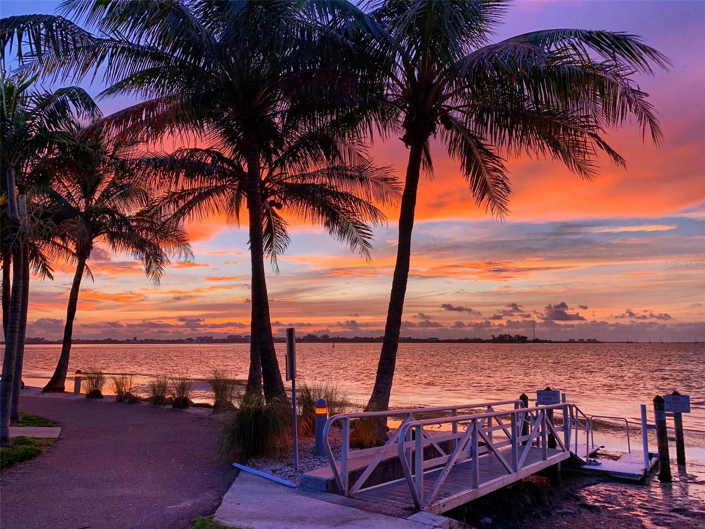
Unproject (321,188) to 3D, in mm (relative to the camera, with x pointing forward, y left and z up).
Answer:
(17500, 934, 2299)

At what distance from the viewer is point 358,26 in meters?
11.0

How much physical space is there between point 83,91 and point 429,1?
22.7 ft

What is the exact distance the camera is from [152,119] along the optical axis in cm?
1336

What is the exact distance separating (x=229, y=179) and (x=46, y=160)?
23.6ft

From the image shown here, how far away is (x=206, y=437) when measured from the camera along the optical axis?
491 inches

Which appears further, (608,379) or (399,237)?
(608,379)

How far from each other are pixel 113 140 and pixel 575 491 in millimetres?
12819

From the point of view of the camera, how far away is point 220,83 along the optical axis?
13070 millimetres

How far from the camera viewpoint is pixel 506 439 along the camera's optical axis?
15133 millimetres

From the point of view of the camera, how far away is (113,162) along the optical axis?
16766mm

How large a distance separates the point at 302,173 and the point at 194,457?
9.88 metres

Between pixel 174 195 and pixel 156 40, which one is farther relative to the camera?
pixel 174 195

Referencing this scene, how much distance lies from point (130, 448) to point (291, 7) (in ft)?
29.2

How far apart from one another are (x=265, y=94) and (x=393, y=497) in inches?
378

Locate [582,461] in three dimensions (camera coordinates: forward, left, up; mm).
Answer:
(12859, -5079, -4358)

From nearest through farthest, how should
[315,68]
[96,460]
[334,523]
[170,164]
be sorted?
[334,523] → [96,460] → [315,68] → [170,164]

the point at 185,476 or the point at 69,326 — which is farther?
the point at 69,326

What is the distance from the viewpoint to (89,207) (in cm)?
2125

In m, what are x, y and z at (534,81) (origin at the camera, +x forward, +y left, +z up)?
(11.71, -3.66, 3.68)

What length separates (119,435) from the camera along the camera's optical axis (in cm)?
1274

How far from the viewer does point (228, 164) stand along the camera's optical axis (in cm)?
1695

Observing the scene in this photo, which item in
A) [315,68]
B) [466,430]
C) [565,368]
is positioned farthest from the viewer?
[565,368]
